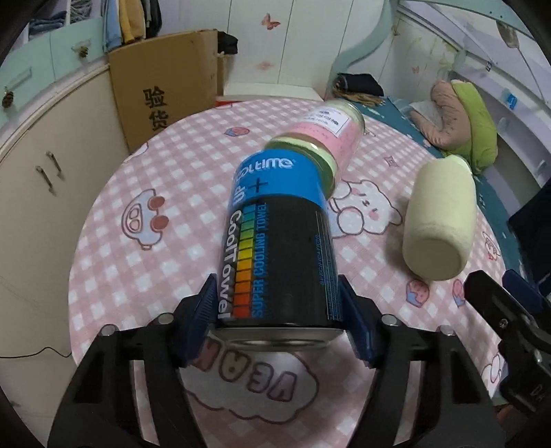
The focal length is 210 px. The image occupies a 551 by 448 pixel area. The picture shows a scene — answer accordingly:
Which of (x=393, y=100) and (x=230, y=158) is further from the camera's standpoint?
(x=393, y=100)

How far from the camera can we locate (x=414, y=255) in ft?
0.471

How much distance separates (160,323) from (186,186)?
150mm

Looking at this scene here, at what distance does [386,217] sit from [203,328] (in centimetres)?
19.5

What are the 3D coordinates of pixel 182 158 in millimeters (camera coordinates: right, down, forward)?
(-106, -76, 218)

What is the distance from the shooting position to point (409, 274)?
161 mm

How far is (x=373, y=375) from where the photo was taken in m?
0.109

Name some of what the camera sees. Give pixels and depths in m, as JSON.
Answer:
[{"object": "pink-labelled jar", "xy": [330, 134], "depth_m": 0.154}]

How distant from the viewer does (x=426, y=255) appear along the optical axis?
13.4 cm

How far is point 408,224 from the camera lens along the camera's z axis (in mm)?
150

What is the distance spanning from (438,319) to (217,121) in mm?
356

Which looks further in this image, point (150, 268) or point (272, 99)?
point (272, 99)

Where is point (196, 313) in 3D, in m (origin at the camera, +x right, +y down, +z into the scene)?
(-0.032, 0.036, 0.077)

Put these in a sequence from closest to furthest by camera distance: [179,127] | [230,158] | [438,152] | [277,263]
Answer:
[277,263] → [230,158] → [179,127] → [438,152]

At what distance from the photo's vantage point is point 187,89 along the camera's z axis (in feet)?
2.282

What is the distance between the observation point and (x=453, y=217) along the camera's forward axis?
11.7 centimetres

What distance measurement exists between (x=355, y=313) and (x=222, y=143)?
233 millimetres

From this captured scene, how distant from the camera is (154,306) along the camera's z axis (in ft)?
0.403
